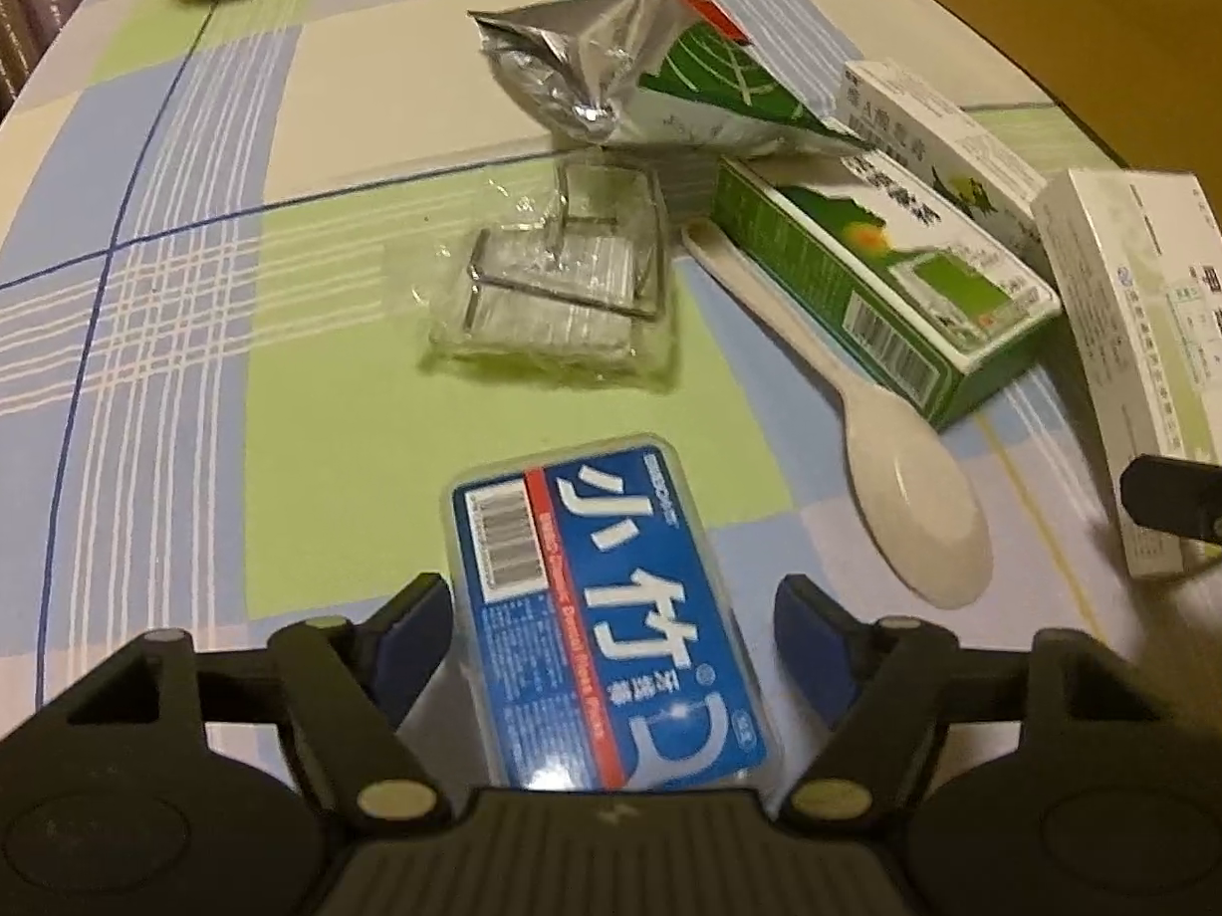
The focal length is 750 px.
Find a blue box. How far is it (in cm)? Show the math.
Position in the image: (608, 622)
Edges: (468, 655), (722, 600)
Apparent size = sqrt((722 - 468)**2 + (655 - 600)**2) = 260 px
Real size ~ 5.0 cm
Depth = focal length * real size / apparent size = 750 * 5.0 / 260 = 14.4 cm
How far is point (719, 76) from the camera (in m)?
0.22
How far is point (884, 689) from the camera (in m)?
0.08
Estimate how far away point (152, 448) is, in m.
0.20
